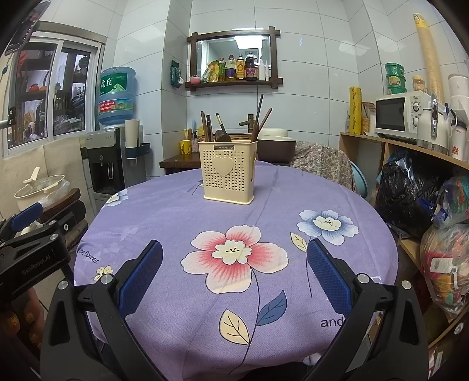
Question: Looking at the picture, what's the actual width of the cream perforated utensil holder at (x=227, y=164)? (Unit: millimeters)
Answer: The real width of the cream perforated utensil holder at (x=227, y=164) is roughly 136 millimeters.

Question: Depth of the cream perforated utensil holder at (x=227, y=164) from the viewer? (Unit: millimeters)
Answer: The cream perforated utensil holder at (x=227, y=164) appears at a camera distance of 431 millimeters.

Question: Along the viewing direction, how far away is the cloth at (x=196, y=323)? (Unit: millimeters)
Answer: The estimated depth of the cloth at (x=196, y=323) from the camera is 156 millimeters.

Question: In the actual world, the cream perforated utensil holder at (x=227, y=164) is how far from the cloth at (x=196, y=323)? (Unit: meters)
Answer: Taking depth into account, the cream perforated utensil holder at (x=227, y=164) and the cloth at (x=196, y=323) are 0.35 meters apart.

